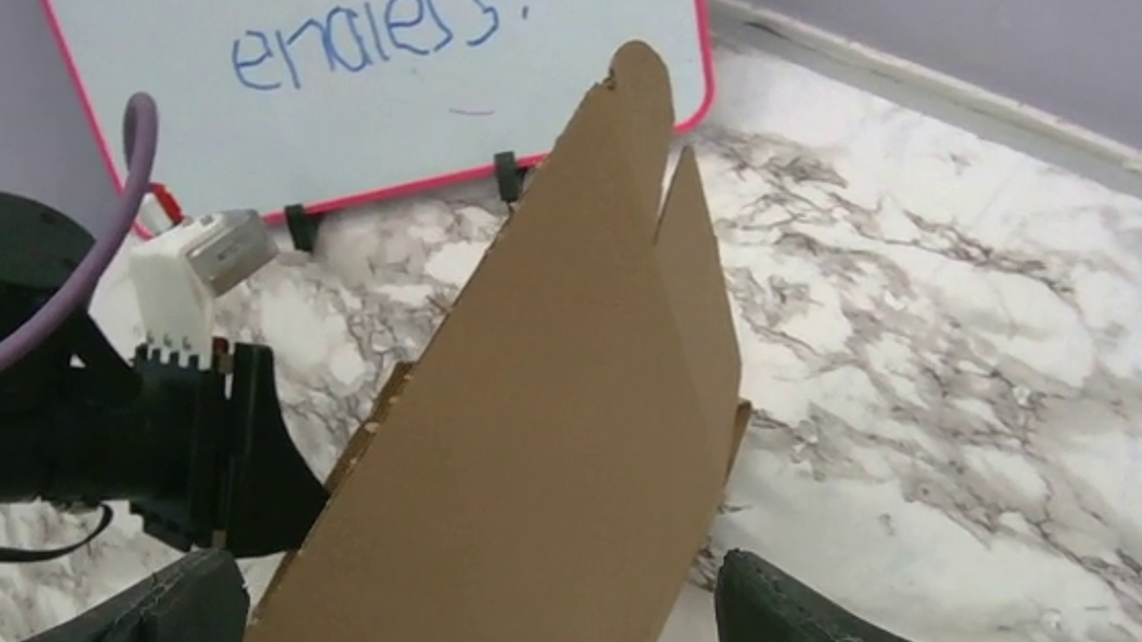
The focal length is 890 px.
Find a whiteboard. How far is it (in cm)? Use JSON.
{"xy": [347, 78], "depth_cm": 57.9}
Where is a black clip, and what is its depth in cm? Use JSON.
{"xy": [300, 222], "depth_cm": 61.8}
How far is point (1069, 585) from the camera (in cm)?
42.8
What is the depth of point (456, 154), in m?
0.594
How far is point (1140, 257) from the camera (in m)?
0.488
